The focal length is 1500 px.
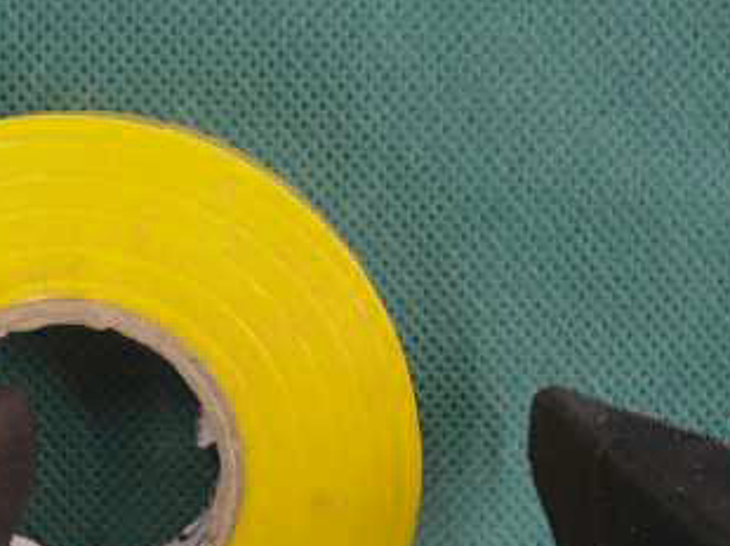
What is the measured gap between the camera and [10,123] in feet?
0.451

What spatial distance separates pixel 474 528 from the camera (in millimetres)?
174

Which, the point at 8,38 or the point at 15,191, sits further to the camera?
the point at 8,38

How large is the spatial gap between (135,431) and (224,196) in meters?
0.039

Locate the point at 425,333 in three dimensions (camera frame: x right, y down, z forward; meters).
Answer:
(0.007, 0.007, 0.170)

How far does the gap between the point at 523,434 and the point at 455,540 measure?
0.049 feet

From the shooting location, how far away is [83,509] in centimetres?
16.8

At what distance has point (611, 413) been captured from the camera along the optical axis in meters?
0.147

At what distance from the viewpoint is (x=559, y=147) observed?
16.8 cm

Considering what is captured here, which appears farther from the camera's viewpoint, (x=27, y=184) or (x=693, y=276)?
(x=693, y=276)

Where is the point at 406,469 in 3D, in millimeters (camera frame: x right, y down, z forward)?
(4, 19, 145)

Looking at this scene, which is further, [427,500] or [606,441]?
[427,500]

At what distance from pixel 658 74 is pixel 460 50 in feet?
0.072

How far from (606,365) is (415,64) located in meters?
0.041

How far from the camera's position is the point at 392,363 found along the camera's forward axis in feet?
0.473

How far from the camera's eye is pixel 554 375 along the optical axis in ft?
0.565

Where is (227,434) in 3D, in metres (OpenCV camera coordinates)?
(-0.013, 0.016, 0.143)

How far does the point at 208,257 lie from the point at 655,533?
0.048 m

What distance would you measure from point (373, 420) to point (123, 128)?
0.037 meters

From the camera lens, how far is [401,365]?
0.474 feet

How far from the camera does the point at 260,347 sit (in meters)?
0.142
